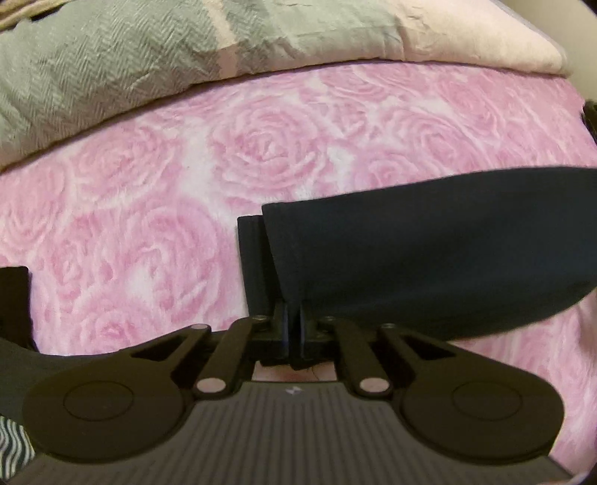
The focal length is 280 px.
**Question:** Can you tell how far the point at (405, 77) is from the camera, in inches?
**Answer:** 13.0 inches

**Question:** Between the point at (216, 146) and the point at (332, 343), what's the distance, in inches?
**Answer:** 8.6 inches

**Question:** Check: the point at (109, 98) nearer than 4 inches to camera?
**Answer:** nope

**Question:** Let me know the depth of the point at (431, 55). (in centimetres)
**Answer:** 34.7 centimetres

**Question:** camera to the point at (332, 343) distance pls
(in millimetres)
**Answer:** 92 millimetres

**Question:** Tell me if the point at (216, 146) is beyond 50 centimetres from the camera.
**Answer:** nope

